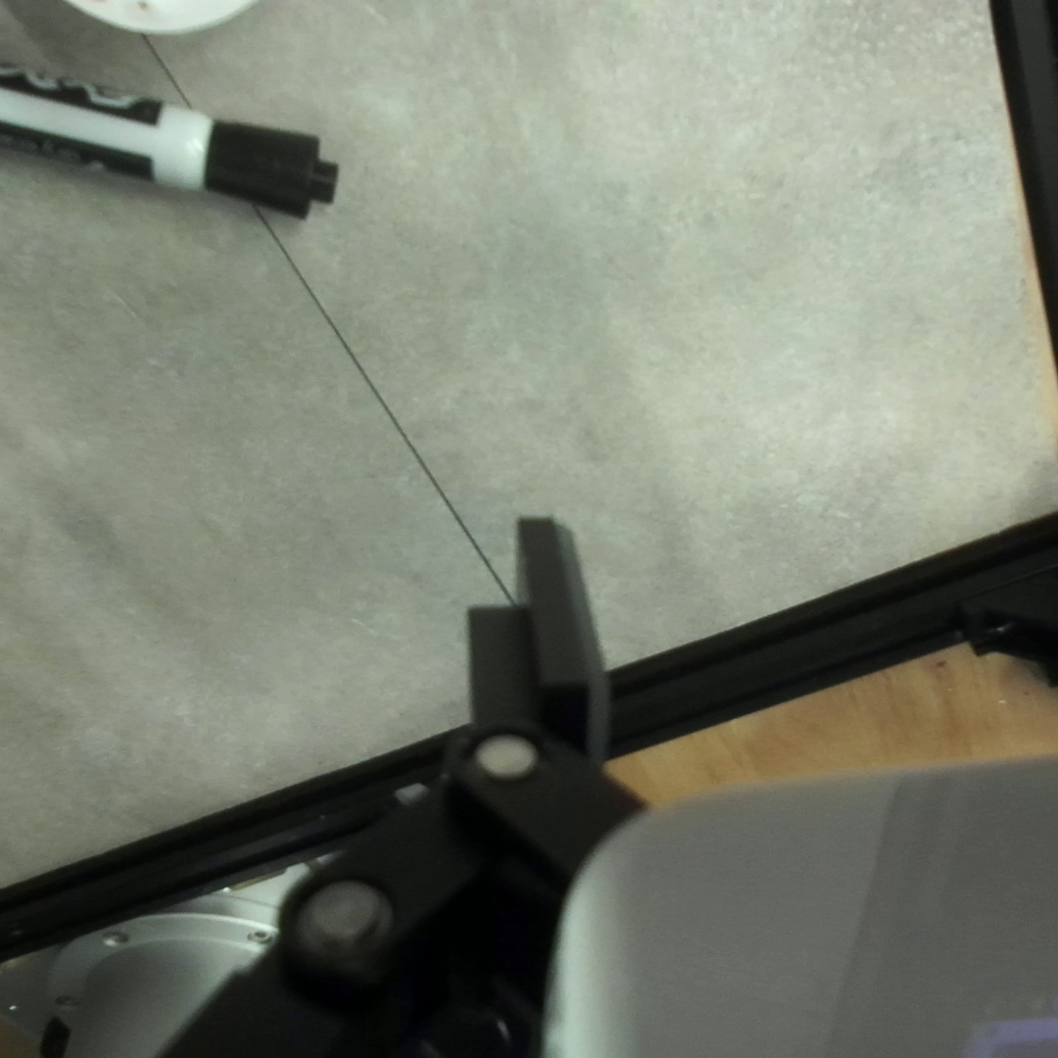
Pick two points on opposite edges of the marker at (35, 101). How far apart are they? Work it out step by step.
Real size ≈ 1.5 cm
Edge pixels: (24, 151), (41, 74)
Size in the image = √((41 − 24)² + (151 − 74)²) = 79 px
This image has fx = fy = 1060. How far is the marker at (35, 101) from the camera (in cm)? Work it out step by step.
Depth = focal length × real size / size in the image = 1060 × 1.5 / 79 = 20.1 cm
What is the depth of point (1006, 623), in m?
0.289
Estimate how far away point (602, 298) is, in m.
0.256
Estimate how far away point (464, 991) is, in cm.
10.3
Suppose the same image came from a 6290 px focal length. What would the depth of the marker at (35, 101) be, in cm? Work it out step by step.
Depth = focal length × real size / size in the image = 6290 × 1.5 / 79 = 119.4 cm
